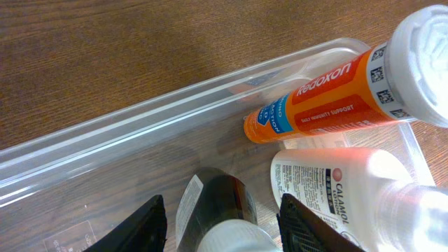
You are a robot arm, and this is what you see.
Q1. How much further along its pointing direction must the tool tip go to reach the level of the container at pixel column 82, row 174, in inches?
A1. The container at pixel column 82, row 174: 2.4 inches.

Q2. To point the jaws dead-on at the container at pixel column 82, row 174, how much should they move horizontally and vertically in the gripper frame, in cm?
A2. Move the gripper 10.3 centimeters to the left and 3.2 centimeters down.

